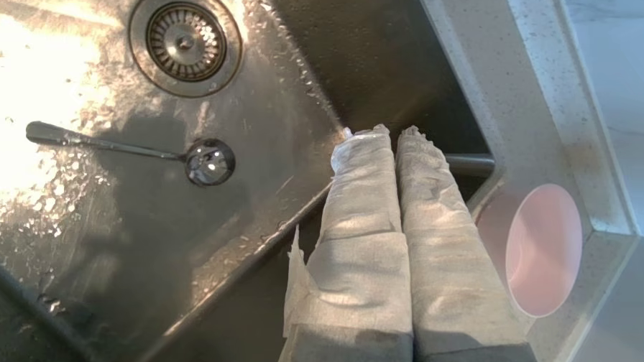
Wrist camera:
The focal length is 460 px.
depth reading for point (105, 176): 0.460 m.
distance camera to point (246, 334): 0.457 m.
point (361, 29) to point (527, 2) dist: 0.168 m.
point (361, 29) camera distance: 0.478 m.
